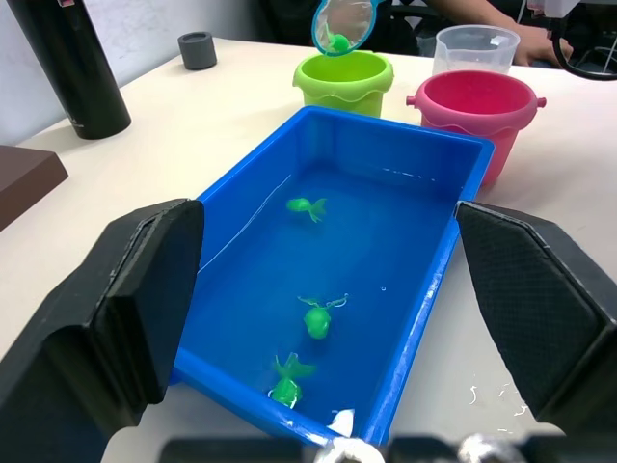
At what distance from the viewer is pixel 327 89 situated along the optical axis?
0.400m

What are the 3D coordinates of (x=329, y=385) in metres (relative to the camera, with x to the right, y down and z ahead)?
(0.014, 0.094, 0.225)

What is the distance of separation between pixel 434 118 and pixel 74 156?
462 millimetres

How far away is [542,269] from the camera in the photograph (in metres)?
0.065

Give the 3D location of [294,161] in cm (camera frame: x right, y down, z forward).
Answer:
(-1.1, -6.9, 38.4)

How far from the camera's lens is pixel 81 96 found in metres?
0.505

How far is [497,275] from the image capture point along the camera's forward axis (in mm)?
79

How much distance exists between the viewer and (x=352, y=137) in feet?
1.239

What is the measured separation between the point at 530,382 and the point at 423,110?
335mm

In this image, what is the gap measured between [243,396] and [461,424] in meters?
0.128

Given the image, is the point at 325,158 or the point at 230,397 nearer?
the point at 230,397

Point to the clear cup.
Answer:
(474, 47)

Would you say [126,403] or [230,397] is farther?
[230,397]

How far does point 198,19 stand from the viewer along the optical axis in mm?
785

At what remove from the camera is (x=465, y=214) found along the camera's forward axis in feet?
0.308

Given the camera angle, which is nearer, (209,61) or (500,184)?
(500,184)

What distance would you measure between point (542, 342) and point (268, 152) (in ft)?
0.990

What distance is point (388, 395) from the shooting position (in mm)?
170
